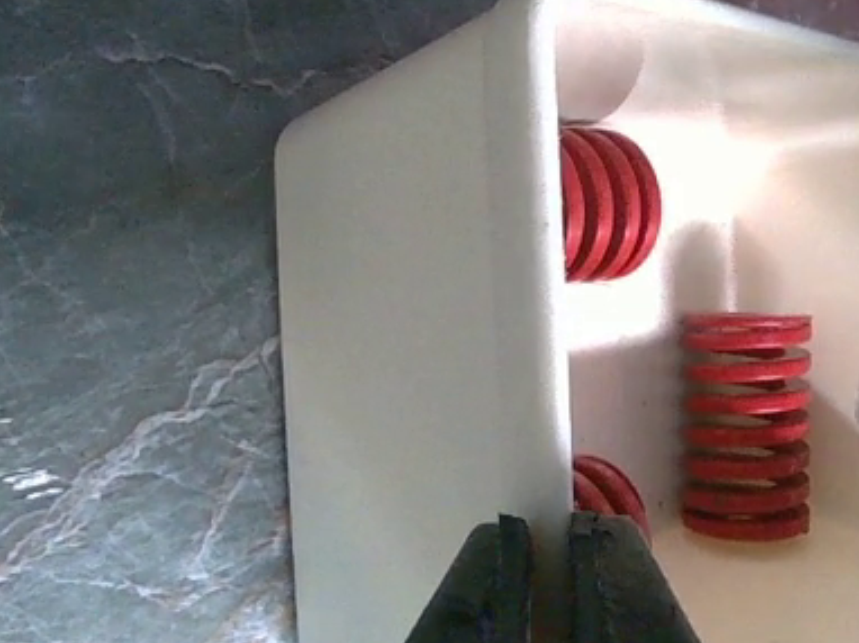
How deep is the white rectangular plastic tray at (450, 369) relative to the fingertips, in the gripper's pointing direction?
16 mm
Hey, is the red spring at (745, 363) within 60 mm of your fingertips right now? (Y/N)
N
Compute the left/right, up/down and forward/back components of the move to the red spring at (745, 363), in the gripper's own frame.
40 mm to the right, 29 mm down, 104 mm forward
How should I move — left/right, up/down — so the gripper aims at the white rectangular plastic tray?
14 mm to the left, 20 mm up
